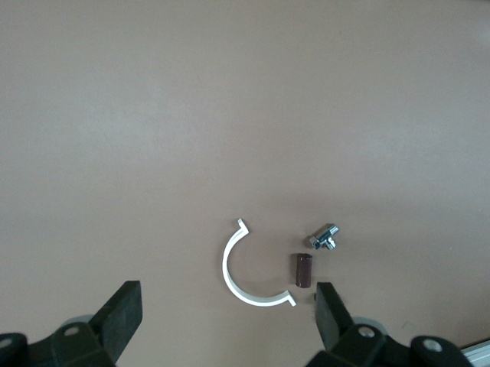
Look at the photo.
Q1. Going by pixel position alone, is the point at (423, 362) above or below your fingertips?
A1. below

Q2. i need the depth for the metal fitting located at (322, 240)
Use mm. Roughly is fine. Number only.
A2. 571

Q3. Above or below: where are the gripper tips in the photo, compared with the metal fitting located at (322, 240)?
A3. below

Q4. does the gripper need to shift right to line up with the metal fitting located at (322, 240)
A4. yes

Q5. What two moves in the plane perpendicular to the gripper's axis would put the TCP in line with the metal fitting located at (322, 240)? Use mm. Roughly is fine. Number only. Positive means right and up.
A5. 154, -77

